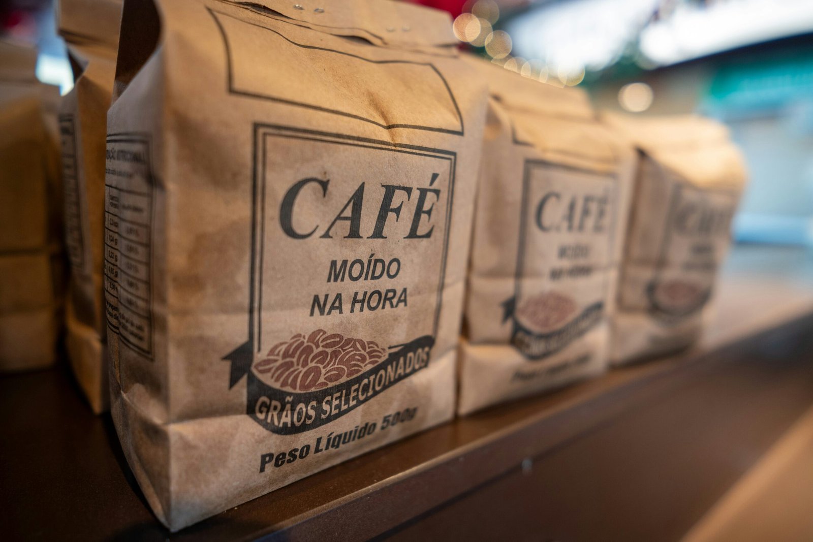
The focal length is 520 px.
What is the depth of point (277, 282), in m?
0.20
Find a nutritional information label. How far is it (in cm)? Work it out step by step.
Location: (128, 241)
Opposite edges: (125, 135), (133, 349)
Apparent size = √((133 − 125)² + (349 − 135)²) = 214 px
Physical size ≈ 8.0 cm
Distance from the camera = focal length × physical size ÷ apparent size = 520 × 8.0 ÷ 214 = 19.4 cm
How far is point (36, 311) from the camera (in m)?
0.31
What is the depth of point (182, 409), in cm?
18.8
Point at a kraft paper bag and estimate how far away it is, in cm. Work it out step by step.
Location: (540, 243)
Opposite edges: (526, 394), (555, 87)
Apparent size = √((555 − 526)² + (394 − 87)²) = 308 px
Physical size ≈ 18.5 cm
Distance from the camera = focal length × physical size ÷ apparent size = 520 × 18.5 ÷ 308 = 31.2 cm
